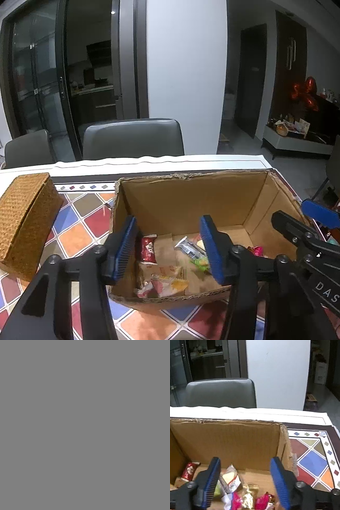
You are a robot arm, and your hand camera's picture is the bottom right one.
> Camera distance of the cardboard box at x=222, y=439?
approx. 23.5 cm
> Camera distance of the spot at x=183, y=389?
approx. 150.5 cm
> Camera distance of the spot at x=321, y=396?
approx. 234.4 cm
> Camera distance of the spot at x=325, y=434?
approx. 40.2 cm
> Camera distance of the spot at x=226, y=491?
approx. 23.6 cm
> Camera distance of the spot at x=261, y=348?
approx. 102.2 cm
